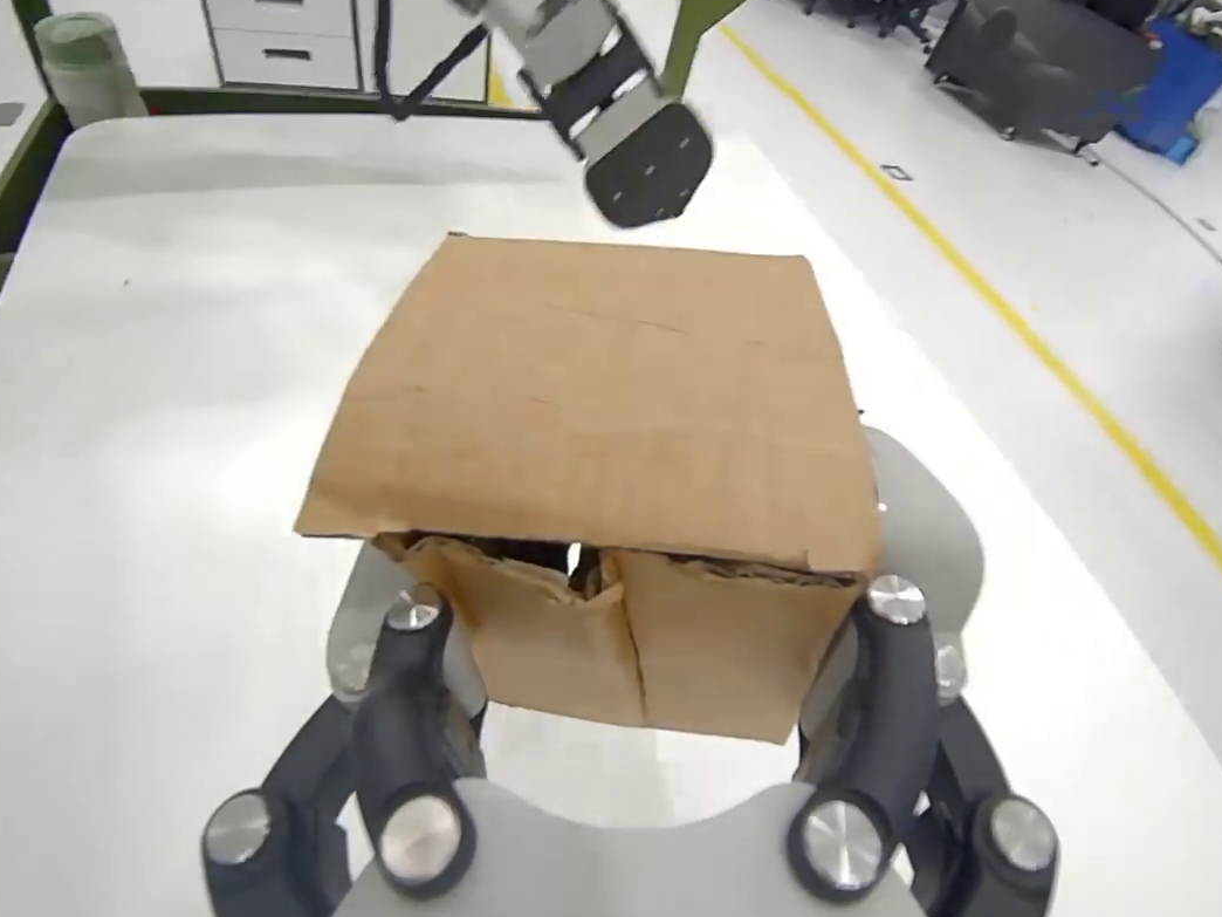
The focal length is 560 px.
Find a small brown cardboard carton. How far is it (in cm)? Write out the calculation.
Position in the image: (652, 408)
Endpoints: (323, 448), (876, 509)
Span in the image = sqrt((876 - 323)**2 + (509 - 448)**2) = 556 px
Physical span ~ 8.0 cm
Depth = focal length * physical span / span in the image = 560 * 8.0 / 556 = 8.1 cm
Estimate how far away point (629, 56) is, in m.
0.232
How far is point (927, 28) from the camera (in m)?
3.944
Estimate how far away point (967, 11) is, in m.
3.182
